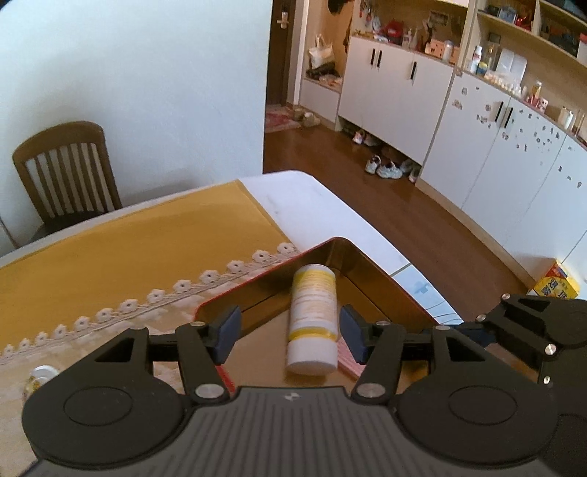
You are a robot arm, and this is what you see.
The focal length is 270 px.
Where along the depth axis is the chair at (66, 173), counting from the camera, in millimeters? 730 mm
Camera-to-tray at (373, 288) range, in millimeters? 292 mm
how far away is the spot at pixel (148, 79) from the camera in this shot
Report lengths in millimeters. 750 mm
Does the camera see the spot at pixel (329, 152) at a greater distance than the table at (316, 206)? Yes
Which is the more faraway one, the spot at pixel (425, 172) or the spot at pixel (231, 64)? The spot at pixel (425, 172)
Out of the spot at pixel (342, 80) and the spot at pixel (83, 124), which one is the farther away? The spot at pixel (342, 80)
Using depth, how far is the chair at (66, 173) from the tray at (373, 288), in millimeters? 1057 mm
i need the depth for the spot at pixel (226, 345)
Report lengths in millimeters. 107 mm
